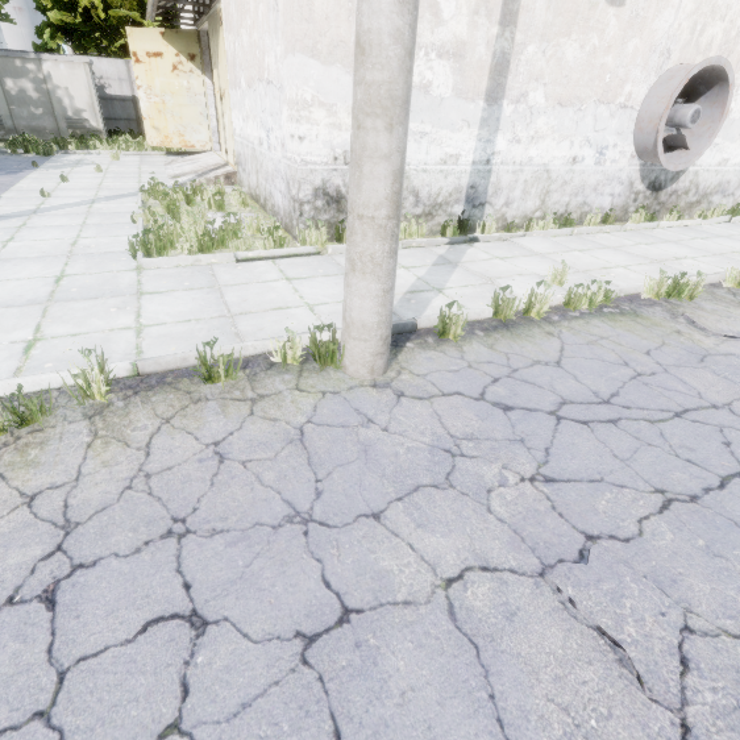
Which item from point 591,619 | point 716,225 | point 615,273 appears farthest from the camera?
point 716,225

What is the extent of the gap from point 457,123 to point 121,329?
22.7 ft

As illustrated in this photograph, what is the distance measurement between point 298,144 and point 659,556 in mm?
7153

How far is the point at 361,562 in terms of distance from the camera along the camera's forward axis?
8.17ft

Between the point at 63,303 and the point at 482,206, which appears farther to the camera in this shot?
the point at 482,206

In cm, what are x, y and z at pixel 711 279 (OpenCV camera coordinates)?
(580, -154, 724)

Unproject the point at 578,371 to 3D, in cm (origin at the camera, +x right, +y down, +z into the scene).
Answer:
(220, 2, 450)

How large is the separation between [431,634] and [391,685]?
0.31m

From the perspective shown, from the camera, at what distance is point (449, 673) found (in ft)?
6.70

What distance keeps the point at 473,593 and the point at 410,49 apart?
3445mm

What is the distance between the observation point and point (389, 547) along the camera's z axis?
8.50 ft

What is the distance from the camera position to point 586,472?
3.25m

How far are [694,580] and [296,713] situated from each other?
235cm

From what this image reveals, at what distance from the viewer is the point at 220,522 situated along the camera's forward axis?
8.71 feet

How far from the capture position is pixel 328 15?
619cm

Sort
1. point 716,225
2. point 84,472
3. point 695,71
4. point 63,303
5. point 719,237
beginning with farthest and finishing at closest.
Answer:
point 716,225 → point 719,237 → point 695,71 → point 63,303 → point 84,472

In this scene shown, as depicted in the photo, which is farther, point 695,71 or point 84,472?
point 695,71

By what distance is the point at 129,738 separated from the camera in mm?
1759

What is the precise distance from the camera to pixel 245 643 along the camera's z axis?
2088 mm

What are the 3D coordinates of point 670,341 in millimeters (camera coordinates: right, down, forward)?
(3703, -355, 5258)

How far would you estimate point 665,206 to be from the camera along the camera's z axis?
38.1 ft

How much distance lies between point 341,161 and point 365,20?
4860mm

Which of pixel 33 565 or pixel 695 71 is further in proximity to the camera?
pixel 695 71
